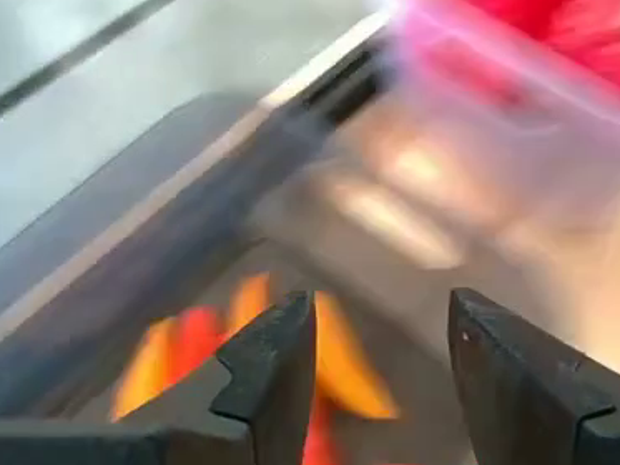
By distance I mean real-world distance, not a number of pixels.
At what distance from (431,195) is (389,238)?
0.029m

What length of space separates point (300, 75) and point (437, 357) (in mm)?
157

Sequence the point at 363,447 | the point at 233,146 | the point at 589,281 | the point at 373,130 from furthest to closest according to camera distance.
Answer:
the point at 373,130 → the point at 233,146 → the point at 589,281 → the point at 363,447

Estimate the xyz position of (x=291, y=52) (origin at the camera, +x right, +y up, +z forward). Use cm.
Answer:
(-4.9, 51.4, 152.7)

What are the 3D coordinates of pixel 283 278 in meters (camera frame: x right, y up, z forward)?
(-0.011, -0.019, 0.227)

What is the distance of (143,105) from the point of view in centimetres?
147.6

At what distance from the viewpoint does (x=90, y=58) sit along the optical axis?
1601 mm

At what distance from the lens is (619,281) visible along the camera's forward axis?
210 millimetres

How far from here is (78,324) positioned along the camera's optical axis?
21.2 centimetres

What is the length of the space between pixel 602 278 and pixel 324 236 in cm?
11.5

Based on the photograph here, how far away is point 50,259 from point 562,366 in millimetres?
204

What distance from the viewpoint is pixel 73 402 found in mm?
210

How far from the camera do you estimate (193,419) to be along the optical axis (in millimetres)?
57

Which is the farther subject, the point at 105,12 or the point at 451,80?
the point at 105,12

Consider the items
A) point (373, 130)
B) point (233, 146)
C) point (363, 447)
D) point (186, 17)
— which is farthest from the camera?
point (186, 17)

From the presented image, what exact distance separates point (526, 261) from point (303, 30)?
148.4 centimetres

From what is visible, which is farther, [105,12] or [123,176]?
[105,12]

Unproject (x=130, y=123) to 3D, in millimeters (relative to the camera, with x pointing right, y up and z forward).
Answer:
(-473, 289, 1448)

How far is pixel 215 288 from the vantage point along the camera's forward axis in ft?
0.747

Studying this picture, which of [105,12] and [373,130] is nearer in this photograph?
[373,130]

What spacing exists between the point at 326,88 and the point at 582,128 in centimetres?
12.5

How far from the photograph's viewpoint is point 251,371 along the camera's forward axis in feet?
0.228

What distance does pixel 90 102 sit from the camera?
1.505 meters
